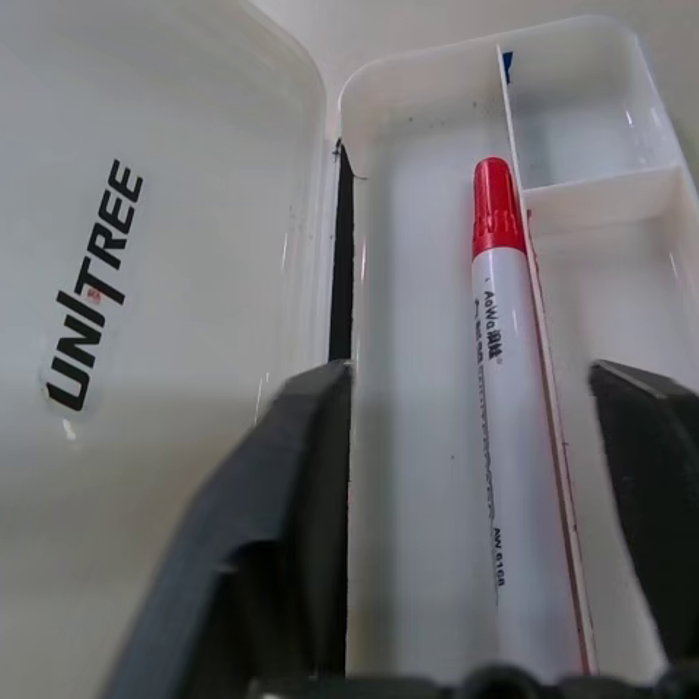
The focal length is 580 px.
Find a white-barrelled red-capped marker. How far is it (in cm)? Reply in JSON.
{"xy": [536, 618], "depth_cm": 9.8}
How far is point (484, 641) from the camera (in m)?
0.11
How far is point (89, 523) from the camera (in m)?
0.09
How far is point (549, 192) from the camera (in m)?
0.14
